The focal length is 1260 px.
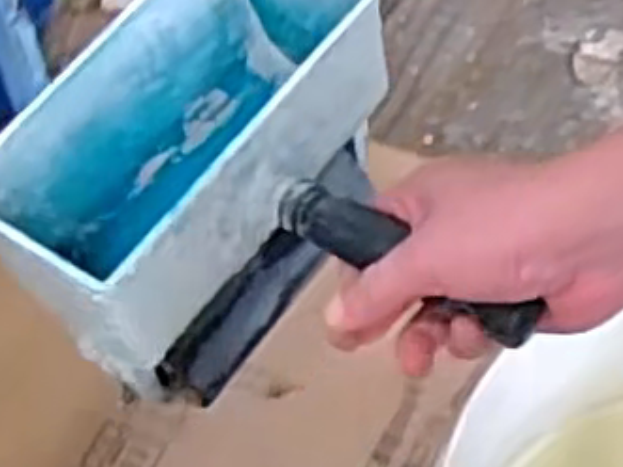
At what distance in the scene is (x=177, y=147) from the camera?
2.080 ft

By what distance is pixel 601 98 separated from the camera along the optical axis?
157.3cm

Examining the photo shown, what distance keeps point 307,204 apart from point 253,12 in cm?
13.7

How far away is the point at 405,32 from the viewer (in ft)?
5.341

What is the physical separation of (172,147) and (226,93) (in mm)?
41

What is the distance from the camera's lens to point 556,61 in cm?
160.4

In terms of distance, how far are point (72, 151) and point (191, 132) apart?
0.071 metres

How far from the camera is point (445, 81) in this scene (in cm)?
159.7

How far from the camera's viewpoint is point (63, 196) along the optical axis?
23.31 inches

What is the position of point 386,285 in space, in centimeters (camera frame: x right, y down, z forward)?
(3.0, 2.1, 50.2)

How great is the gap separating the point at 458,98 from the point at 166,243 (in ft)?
3.663

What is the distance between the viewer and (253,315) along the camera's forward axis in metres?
0.626

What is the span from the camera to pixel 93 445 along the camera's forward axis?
1.072 m

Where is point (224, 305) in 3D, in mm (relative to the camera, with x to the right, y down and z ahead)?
(-42, 35, 614)

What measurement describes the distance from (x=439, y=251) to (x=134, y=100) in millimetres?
195

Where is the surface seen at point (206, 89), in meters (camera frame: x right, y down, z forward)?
(-0.053, -0.072, 0.636)

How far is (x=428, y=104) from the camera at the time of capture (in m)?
1.589
